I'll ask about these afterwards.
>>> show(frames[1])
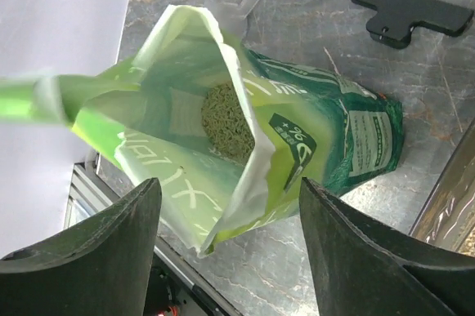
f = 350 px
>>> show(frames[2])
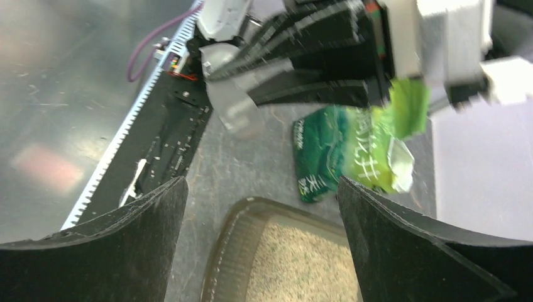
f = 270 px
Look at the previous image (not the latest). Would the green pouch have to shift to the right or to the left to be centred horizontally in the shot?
left
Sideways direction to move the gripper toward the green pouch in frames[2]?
right
